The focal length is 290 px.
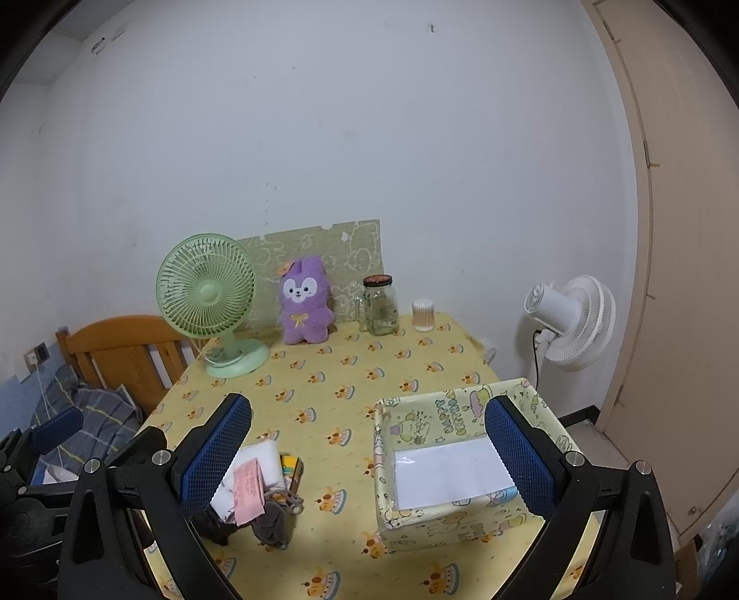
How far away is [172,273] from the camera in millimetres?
442

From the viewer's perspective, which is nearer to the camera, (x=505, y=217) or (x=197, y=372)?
(x=197, y=372)

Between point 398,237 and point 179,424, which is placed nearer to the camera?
point 179,424

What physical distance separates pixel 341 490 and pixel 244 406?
272mm

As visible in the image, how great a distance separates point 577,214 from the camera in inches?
28.30

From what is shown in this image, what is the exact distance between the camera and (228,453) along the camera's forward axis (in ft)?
0.273

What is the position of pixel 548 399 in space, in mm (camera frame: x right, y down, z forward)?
(765, 351, 986)

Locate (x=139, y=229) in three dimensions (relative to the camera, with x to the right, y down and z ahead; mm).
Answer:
(-724, -276, 660)

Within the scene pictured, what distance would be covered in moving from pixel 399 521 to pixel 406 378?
1.160ft

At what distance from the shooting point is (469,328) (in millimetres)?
842

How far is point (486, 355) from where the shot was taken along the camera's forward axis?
860 mm

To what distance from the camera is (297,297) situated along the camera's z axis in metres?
0.684

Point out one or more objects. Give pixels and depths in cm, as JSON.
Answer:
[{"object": "white floor fan", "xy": [573, 323], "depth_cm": 62.8}, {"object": "yellow cartoon-print box", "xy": [457, 466], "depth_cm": 30.4}]

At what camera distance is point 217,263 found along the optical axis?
1.588 feet

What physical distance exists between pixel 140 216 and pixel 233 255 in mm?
518

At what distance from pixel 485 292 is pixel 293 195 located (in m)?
0.612

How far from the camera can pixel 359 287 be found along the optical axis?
2.565ft

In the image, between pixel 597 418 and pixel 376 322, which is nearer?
pixel 376 322
